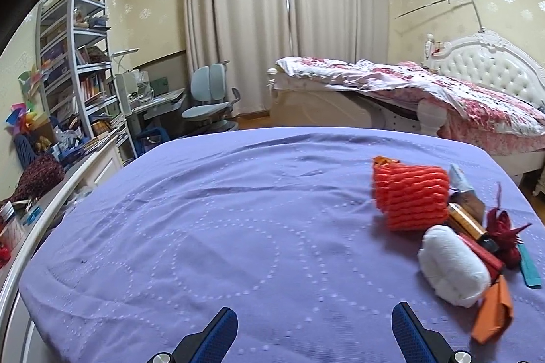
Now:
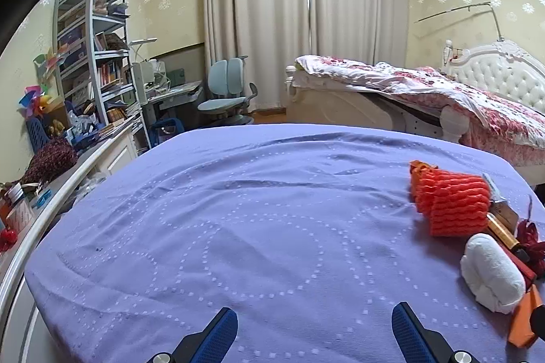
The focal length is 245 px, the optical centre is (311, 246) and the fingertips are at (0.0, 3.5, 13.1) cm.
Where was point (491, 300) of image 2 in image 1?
[451, 294]
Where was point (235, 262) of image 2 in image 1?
[199, 267]
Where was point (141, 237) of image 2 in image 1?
[120, 248]
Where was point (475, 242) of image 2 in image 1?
[430, 234]
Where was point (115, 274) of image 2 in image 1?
[97, 284]
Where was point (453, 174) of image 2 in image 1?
[409, 166]
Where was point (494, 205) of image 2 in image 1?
[459, 196]
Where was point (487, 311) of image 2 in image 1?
[448, 305]
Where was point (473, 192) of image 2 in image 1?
[428, 183]
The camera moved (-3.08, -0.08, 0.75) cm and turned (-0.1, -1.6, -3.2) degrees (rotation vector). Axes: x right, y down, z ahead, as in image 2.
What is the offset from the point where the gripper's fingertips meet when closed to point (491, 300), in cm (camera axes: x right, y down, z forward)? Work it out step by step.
Same point in image 1: (451, 294)
Lens distortion: too large to triangulate
Estimated depth ≈ 14.1 cm
Right of the camera ≈ 13.1 cm
Down from the camera ≈ 4.0 cm
Offset = (right, down, depth) - fingertips = (13.1, 4.0, 14.1) - (0.0, 3.5, 13.1) = (13.1, 0.5, 1.0) cm
Between the fingers? no
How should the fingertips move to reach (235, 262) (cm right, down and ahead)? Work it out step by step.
Same point in image 1: (199, 267)
Lens distortion: too large to triangulate
Estimated depth ≈ 18.8 cm
Right of the camera ≈ -6.1 cm
Down from the camera ≈ 1.3 cm
Offset = (right, down, depth) - fingertips = (-6.1, 1.3, 18.8) - (0.0, 3.5, 13.1) = (-6.1, -2.2, 5.7) cm
Between the fingers? no
